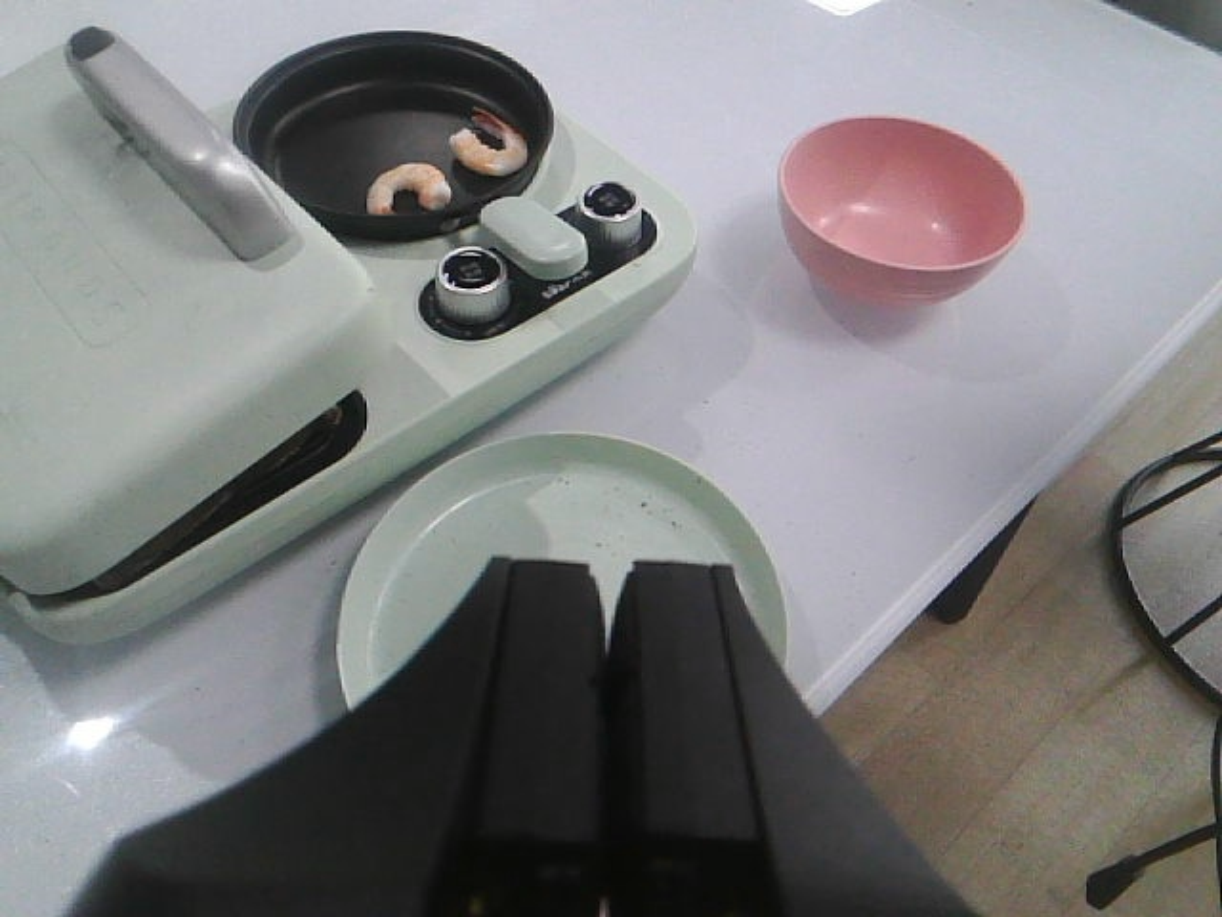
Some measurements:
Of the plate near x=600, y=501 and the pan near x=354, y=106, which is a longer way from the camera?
the pan

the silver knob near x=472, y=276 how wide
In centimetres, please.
around 3.2 cm

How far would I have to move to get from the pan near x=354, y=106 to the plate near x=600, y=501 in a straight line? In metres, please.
around 0.288 m

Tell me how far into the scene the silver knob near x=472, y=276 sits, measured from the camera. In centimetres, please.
around 42.9 cm

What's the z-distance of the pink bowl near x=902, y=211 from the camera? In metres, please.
around 0.574 m

